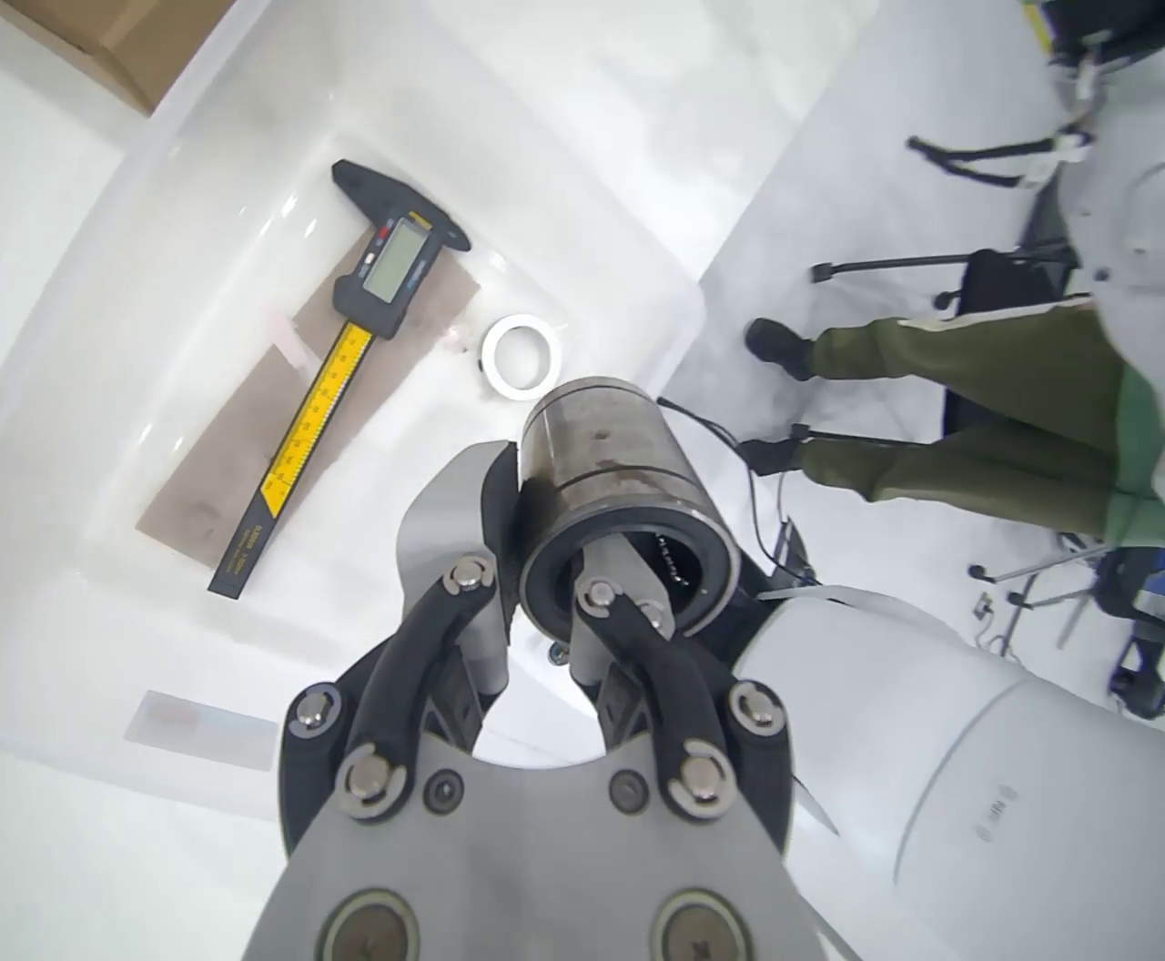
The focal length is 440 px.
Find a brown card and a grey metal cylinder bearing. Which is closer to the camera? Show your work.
Brown card: pixel (191, 509), depth ≈ 22.0 cm
Grey metal cylinder bearing: pixel (619, 465), depth ≈ 11.1 cm
Depths: 11.1 < 22.0
Closer: grey metal cylinder bearing
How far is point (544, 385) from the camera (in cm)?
26.1
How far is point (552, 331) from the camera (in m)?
0.255
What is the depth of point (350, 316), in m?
0.216
